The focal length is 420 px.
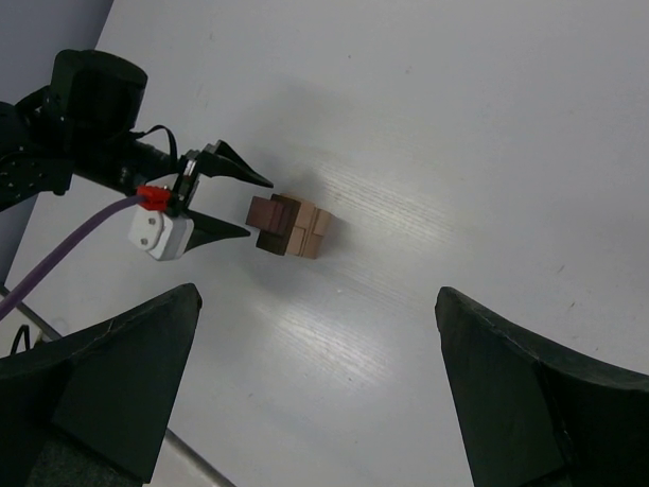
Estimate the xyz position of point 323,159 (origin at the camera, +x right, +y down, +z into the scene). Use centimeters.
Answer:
(-0.1, -10.5, 52.3)

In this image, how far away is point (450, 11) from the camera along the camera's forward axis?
0.48 metres

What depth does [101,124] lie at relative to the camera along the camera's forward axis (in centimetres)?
37.5

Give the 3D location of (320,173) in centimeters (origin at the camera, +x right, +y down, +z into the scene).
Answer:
(-0.5, -8.8, 52.3)

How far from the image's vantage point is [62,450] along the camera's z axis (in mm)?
78

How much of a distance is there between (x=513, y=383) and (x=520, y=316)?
365 mm

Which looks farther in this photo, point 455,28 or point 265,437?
point 265,437

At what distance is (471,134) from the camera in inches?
17.75

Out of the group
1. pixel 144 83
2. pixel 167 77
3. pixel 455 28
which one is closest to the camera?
pixel 144 83

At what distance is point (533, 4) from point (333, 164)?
278 millimetres

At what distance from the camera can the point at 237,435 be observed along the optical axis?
0.53 m

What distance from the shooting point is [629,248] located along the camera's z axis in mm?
379

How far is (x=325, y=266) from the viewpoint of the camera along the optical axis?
506 millimetres

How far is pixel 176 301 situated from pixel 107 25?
799 millimetres

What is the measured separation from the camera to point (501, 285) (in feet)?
1.39

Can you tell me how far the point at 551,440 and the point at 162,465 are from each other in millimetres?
625

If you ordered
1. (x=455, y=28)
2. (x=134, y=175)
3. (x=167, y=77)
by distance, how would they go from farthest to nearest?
1. (x=167, y=77)
2. (x=455, y=28)
3. (x=134, y=175)

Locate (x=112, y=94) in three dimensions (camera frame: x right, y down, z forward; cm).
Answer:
(-18.5, -13.0, 36.4)

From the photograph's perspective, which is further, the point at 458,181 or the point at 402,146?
the point at 402,146

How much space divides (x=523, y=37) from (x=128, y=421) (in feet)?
1.65

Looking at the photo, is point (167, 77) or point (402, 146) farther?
point (167, 77)

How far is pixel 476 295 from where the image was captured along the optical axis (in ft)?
1.41

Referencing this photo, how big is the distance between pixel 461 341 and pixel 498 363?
0.03m
